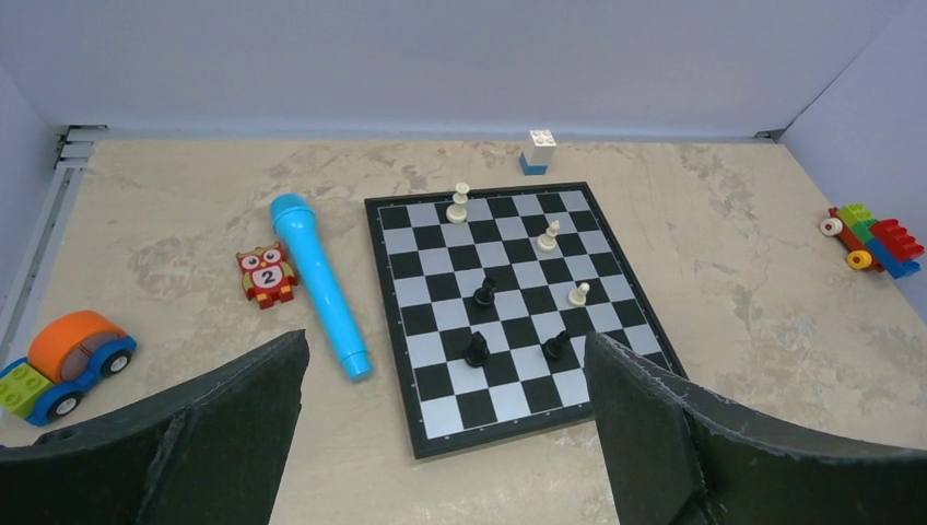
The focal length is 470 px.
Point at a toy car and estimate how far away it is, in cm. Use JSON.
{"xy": [82, 350], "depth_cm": 40.6}
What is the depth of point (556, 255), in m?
0.592
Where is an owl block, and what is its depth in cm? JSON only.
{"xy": [268, 276], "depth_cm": 50.6}
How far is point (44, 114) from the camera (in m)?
0.586
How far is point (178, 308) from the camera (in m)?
0.486
